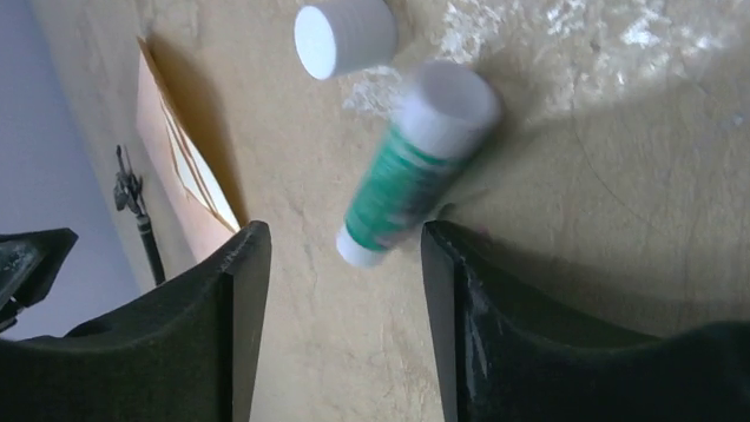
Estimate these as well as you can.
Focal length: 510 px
how much to nudge the hand left or right for the green-and-white glue stick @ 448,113
Use a full sentence. -> Seen from the wrist camera, the green-and-white glue stick is offset from the fingertips by 2.3 cm right.
Check the distance from my fingertips to the white cap @ 344,28. Use a full sentence. -> The distance from the fingertips to the white cap @ 344,28 is 6.6 cm.
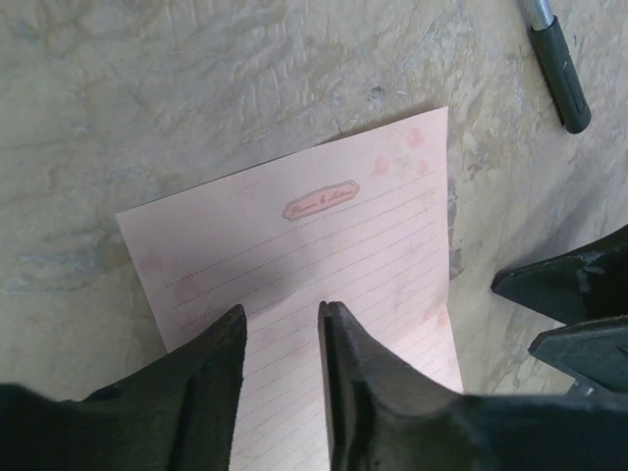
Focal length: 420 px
how much to nudge the hand left or right for the paper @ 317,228
Use a full sentence. -> Seen from the wrist camera, the paper is offset from the fingertips by 1.1 cm right.
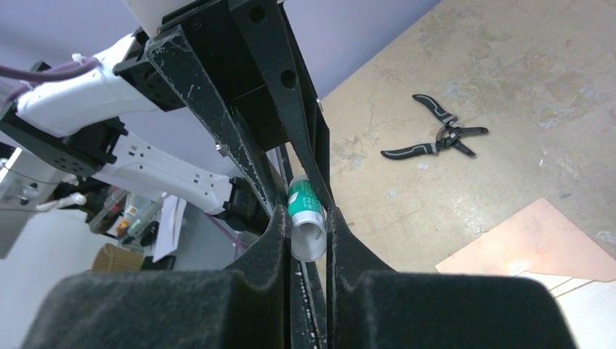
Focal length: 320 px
how much to nudge the hand left or right for the pliers
Use a full sentence. -> Seen from the wrist camera, the pliers are offset from the fingertips by 22.4 cm right.
